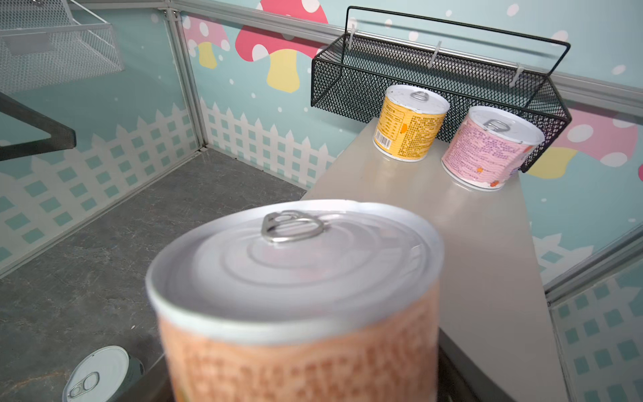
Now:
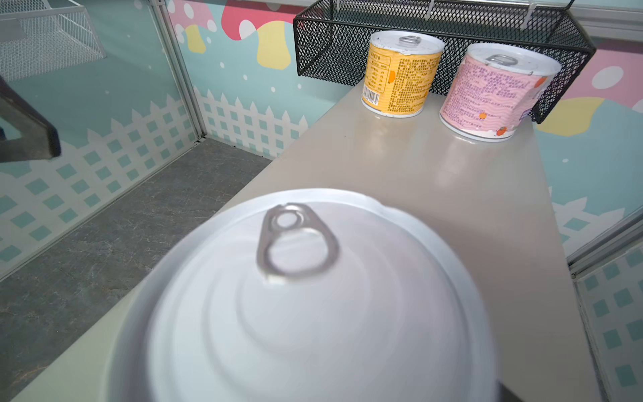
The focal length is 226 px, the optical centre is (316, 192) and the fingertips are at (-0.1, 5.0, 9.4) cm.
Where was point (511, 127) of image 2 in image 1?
[502, 181]
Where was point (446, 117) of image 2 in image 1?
[447, 165]
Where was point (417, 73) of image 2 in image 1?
[426, 127]
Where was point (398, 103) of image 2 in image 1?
[407, 150]
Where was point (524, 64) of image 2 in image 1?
[515, 131]
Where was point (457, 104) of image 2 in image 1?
[458, 157]
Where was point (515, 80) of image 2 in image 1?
[508, 146]
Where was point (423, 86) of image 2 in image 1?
[429, 138]
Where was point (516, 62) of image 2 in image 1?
[509, 129]
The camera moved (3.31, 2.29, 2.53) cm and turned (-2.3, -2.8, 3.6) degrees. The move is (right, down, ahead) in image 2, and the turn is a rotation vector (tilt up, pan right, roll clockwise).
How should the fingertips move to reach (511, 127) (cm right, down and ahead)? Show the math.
Same point in image 1: (502, 181)
Lens distortion: small, but non-square pixels can throw off triangulation
Depth ≈ 21.8 cm
Right of the camera ≈ 19.0 cm
Down from the camera ≈ -5.8 cm
From the fingertips = (right, down, depth) - fingertips = (19.0, -5.8, 21.8) - (-0.1, 5.0, 9.4) = (19.1, -10.8, 12.4) cm
Would closing now pinch that exact spot? no
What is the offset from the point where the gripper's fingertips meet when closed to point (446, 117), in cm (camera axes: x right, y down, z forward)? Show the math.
Same point in image 1: (447, 165)
Lens distortion: small, but non-square pixels can throw off triangulation
Depth ≈ 24.2 cm
Right of the camera ≈ 14.0 cm
Down from the camera ≈ -7.5 cm
From the fingertips = (right, down, depth) - fingertips = (14.0, -7.5, 24.2) - (-0.1, 5.0, 9.4) = (14.1, -12.5, 14.8) cm
Would closing now pinch that exact spot? no
